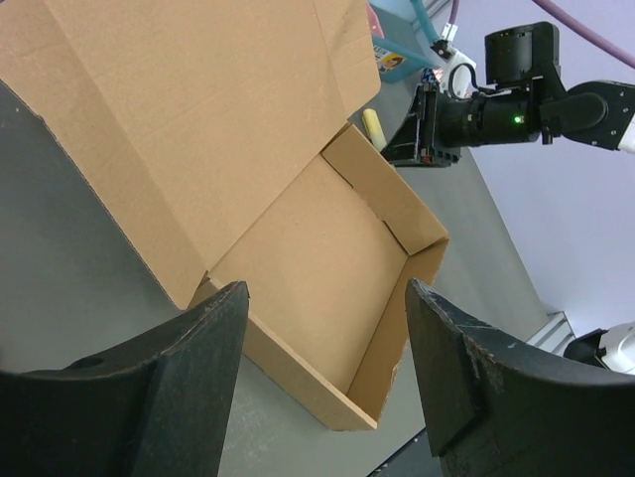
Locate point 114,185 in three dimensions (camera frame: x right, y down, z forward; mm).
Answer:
(-105, -27, 194)

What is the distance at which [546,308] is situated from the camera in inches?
31.57

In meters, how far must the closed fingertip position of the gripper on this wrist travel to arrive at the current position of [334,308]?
0.267

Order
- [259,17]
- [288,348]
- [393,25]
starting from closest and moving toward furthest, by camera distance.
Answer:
[288,348] → [259,17] → [393,25]

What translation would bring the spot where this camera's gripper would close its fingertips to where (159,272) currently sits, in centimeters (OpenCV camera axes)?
(-9.1, -0.1, 6.4)

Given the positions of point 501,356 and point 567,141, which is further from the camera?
point 567,141

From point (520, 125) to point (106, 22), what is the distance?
39.1cm

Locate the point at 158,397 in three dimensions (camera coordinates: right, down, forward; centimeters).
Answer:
(-3.1, 3.0, 7.3)

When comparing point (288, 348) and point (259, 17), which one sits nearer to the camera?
point (288, 348)

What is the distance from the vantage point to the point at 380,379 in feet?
1.196

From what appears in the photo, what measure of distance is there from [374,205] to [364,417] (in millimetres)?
269

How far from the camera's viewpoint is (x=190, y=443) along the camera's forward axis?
0.089 metres

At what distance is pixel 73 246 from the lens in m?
0.281

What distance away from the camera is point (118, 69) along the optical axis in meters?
0.213

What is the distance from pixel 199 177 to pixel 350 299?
0.753 feet

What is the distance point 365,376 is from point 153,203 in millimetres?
263

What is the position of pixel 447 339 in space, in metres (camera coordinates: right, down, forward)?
(0.031, 0.025, 0.096)

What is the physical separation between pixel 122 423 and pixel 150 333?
0.117 feet

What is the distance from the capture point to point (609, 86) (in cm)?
35.8

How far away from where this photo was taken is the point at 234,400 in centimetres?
31.3

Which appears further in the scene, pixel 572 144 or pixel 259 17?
pixel 572 144

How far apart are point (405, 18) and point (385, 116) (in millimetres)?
298

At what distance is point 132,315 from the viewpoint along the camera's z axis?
288 mm

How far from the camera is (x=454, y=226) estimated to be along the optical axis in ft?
2.120

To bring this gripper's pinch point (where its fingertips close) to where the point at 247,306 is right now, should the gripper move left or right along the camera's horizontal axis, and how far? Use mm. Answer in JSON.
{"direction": "left", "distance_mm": 30}

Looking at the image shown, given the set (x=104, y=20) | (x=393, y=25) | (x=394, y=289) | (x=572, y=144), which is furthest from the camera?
(x=393, y=25)

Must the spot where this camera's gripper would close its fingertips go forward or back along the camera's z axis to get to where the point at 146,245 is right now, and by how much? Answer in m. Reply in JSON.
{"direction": "forward", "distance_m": 0.058}
